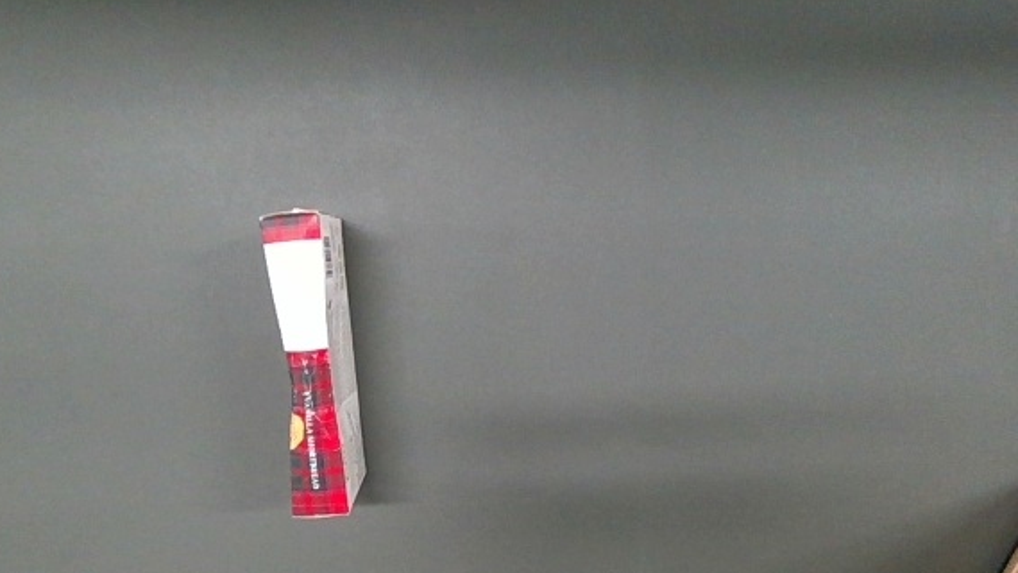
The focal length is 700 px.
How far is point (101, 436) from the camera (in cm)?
54.6
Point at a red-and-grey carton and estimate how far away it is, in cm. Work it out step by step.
Position in the image: (315, 366)
Edges: (299, 209), (334, 517)
Apparent size = √((334 - 299)² + (517 - 209)²) = 310 px
True size ≈ 21.7 cm
Depth = focal length · true size / apparent size = 700 · 21.7 / 310 = 49.0 cm
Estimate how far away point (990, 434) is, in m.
0.549
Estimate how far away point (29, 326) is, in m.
0.528
